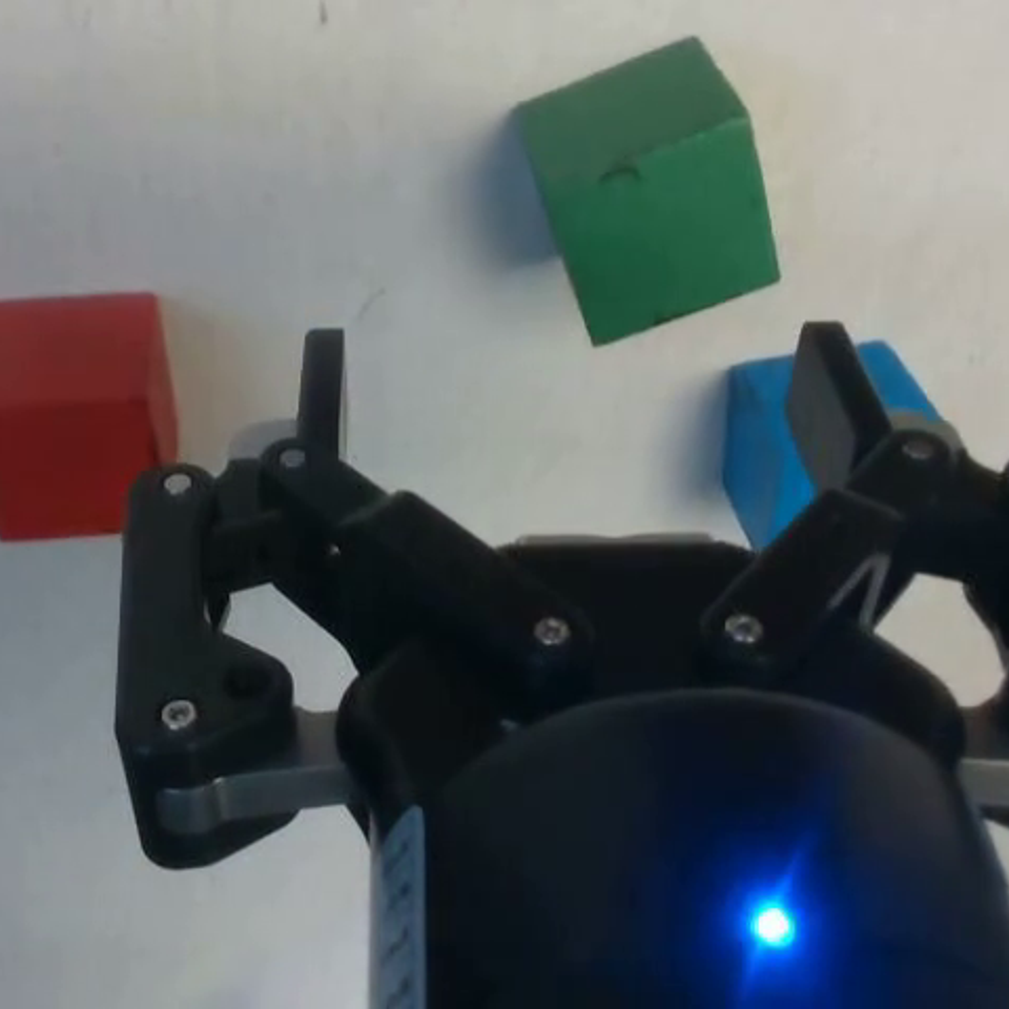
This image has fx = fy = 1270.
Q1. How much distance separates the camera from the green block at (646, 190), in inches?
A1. ~12.1 inches.

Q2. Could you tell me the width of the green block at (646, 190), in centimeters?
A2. ~5.1 centimeters.

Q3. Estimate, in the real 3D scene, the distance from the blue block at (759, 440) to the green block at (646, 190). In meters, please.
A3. ~0.110 meters.

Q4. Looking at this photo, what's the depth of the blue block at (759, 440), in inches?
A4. ~15.3 inches.

